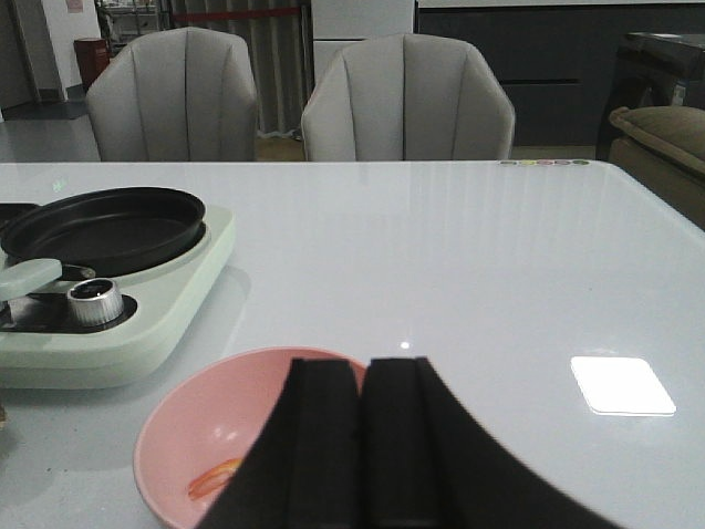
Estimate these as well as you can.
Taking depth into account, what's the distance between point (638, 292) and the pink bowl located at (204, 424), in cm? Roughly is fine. 40
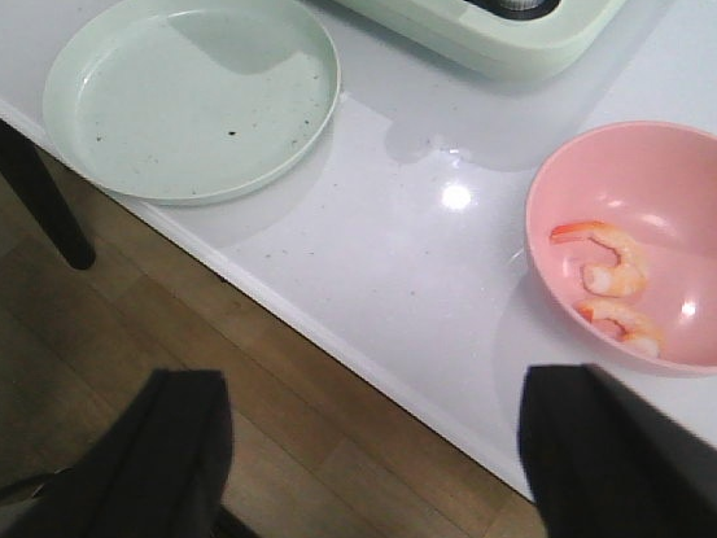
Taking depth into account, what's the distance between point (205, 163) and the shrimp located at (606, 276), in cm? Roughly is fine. 24
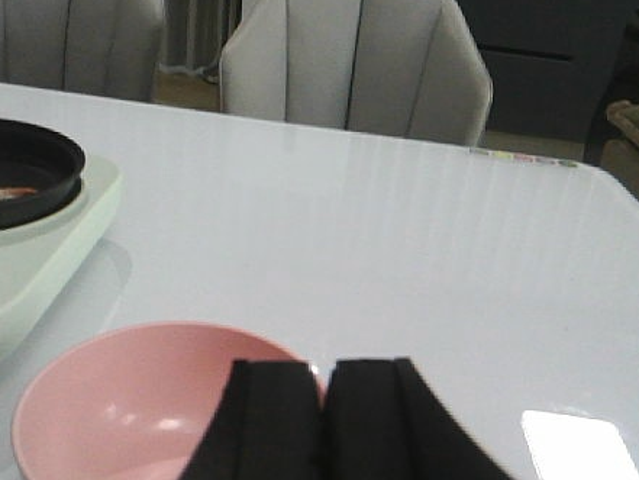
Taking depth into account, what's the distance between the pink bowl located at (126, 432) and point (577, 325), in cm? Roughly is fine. 35
